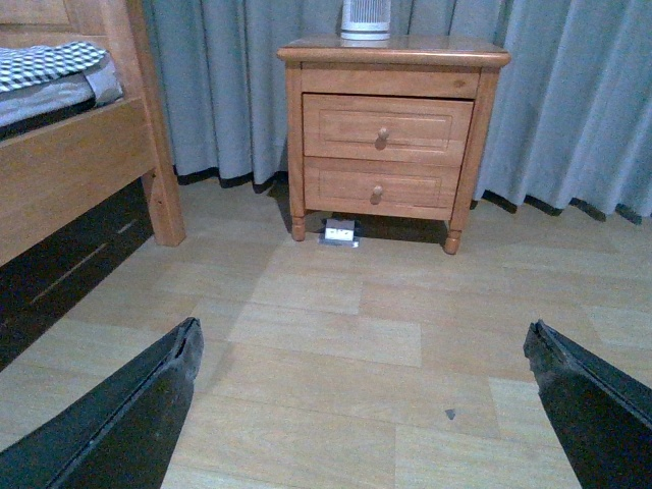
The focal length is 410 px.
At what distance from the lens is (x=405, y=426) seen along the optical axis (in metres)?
0.65

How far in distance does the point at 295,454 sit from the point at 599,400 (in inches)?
24.02

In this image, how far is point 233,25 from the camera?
1.12m

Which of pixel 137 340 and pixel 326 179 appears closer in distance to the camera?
pixel 137 340

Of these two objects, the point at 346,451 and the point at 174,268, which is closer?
the point at 346,451

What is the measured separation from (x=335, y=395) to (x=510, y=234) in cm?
78.1

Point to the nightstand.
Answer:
(428, 52)

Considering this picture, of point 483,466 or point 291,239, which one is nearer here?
point 483,466

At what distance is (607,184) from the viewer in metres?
1.20

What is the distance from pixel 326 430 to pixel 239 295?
0.40 m

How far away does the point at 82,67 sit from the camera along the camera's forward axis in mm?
748

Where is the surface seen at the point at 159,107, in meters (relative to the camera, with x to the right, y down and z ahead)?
(-0.373, -0.320, 0.906)

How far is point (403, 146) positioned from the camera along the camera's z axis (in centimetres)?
93.9

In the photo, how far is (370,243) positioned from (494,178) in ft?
1.52

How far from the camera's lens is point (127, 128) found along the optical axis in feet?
2.74

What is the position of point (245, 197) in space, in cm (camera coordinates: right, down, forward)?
(-27.8, -18.3, 140.2)

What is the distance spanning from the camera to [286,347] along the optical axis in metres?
0.80

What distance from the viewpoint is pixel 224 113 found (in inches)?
48.82
